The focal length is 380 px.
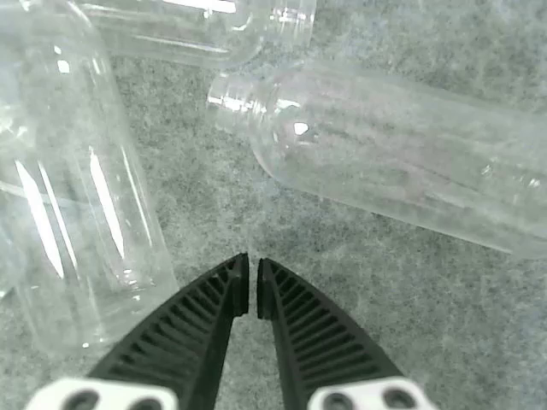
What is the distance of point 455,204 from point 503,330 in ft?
0.16

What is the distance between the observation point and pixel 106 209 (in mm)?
144

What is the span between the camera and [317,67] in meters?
0.15

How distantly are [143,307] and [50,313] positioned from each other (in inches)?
1.30

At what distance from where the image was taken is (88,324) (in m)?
0.14

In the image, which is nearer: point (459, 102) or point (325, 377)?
point (325, 377)

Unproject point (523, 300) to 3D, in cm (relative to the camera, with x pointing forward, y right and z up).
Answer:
(13.9, 8.7, -3.4)

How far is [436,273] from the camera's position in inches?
5.51

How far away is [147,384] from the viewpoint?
7.9 centimetres

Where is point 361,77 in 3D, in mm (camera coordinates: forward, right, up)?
(150, 31, 50)

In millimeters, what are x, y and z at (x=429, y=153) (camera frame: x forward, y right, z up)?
(145, 56, 20)

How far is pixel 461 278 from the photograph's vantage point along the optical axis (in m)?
0.14

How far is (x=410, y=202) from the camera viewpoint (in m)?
0.14

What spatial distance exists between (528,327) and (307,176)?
0.10 meters

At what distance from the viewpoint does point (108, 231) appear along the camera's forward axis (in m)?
0.14

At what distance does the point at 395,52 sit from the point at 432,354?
0.373 ft

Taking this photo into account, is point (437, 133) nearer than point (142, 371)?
No

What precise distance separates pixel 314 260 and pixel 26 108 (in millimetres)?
123

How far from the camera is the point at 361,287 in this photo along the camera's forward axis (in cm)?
14.0
